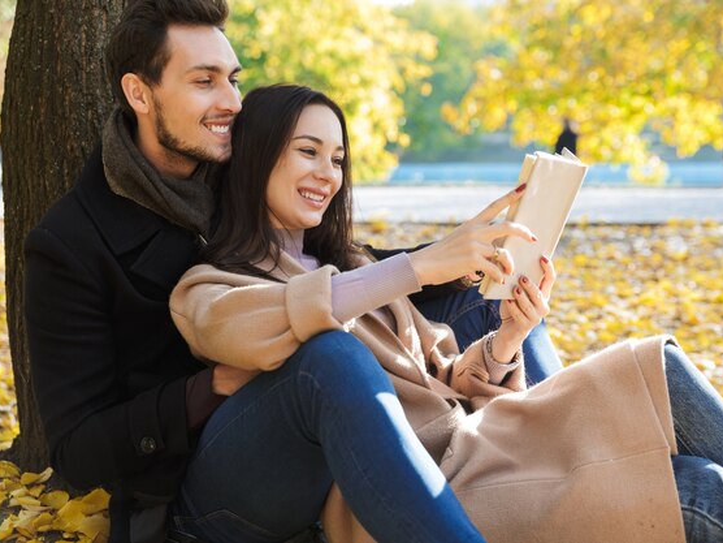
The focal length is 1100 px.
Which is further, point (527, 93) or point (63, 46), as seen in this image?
point (527, 93)

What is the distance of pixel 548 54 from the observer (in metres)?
15.3

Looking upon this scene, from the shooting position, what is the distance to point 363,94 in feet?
63.8

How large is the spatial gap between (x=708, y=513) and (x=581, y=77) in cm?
1247

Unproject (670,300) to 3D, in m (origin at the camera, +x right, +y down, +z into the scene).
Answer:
(1.82, 0.17, 6.54)

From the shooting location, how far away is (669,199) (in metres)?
12.8

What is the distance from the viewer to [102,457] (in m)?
2.39

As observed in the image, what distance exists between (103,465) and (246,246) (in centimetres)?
59

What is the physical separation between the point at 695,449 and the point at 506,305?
530 mm

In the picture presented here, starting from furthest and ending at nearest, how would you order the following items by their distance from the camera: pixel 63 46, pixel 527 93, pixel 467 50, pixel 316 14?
pixel 467 50, pixel 316 14, pixel 527 93, pixel 63 46

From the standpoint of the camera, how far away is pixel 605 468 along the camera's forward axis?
2319 mm

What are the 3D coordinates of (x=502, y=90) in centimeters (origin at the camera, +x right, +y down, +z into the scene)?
(192, -246, 1504)

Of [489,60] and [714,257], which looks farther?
[489,60]

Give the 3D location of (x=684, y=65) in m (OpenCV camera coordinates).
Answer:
(4.09, -2.60, 14.05)

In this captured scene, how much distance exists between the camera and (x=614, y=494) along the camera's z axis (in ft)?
7.49

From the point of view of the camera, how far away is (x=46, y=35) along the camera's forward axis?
10.3 feet

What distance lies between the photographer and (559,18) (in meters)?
14.1

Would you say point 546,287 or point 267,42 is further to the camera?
point 267,42

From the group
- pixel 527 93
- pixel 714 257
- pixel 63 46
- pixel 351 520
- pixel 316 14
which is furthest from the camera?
pixel 316 14

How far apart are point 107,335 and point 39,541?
0.65 meters

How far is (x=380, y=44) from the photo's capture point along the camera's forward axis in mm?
20399

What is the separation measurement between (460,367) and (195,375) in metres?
0.70

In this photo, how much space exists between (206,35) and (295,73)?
18.5 m
